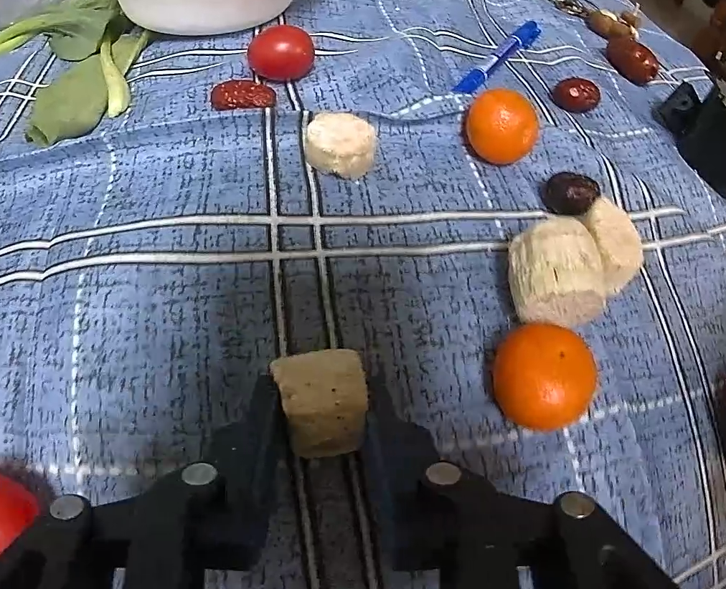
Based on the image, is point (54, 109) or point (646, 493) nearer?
point (646, 493)

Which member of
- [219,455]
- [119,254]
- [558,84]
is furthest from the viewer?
[558,84]

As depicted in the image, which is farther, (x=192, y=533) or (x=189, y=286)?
(x=189, y=286)

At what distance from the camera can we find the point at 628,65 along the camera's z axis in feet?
0.812

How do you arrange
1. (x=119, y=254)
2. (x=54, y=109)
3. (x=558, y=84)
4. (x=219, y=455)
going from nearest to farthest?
(x=219, y=455) → (x=119, y=254) → (x=54, y=109) → (x=558, y=84)

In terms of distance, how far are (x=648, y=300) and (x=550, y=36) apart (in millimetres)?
212

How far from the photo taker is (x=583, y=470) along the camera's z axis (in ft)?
0.410

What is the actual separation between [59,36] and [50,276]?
19.9 cm

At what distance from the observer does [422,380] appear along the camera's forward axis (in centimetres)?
13.5

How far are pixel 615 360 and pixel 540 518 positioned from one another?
98 millimetres

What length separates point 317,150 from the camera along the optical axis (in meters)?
0.161

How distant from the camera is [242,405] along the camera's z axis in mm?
124

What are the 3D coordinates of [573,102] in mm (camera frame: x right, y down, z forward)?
(121, -105, 210)

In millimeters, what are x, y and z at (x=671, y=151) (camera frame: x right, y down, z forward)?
(185, -80, 204)

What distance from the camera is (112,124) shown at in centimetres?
17.4

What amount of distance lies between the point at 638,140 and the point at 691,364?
0.442 feet

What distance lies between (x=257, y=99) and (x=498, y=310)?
0.435ft

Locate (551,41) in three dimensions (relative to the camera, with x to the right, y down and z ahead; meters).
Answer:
(0.139, -0.176, 0.256)

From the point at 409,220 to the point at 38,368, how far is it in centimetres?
14.5

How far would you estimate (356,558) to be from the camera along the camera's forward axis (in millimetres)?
107

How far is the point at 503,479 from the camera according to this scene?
0.400ft

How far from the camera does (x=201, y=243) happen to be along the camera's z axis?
5.81 inches

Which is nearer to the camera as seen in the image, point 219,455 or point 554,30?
point 219,455
